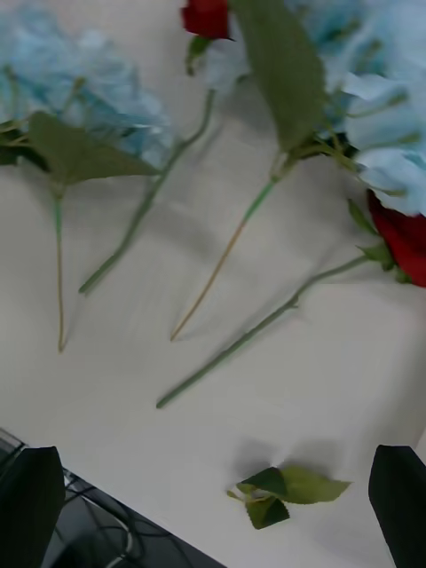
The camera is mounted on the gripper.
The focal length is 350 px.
Judging by eye, point x=349, y=491 is 0.299 m from the camera.
Along the camera's viewing axis, point x=19, y=288 is 0.365 m out.
Of the pair point x=273, y=248 and point x=103, y=362, the one farther out is point x=103, y=362.
The photo places point x=370, y=241 at a depth of 0.266 m.
